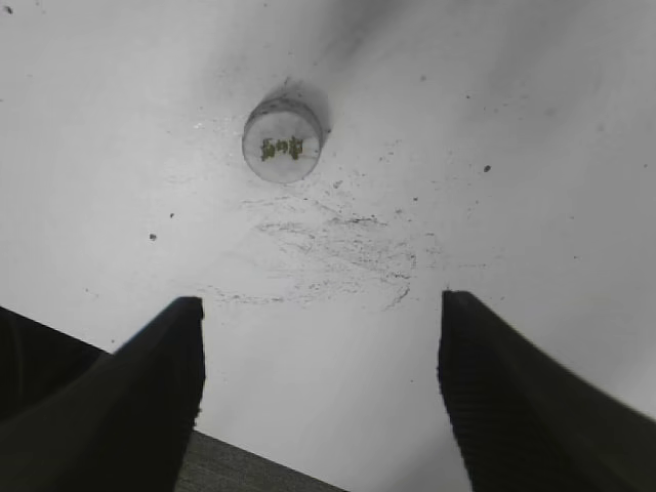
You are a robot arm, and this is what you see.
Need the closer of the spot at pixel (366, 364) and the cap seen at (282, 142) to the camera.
the cap seen at (282, 142)

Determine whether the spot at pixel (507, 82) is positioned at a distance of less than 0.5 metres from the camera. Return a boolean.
true

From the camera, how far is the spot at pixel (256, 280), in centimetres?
about 22 centimetres

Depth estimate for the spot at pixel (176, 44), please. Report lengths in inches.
about 7 inches

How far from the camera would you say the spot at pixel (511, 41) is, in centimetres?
about 18 centimetres

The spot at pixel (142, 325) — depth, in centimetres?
about 23 centimetres

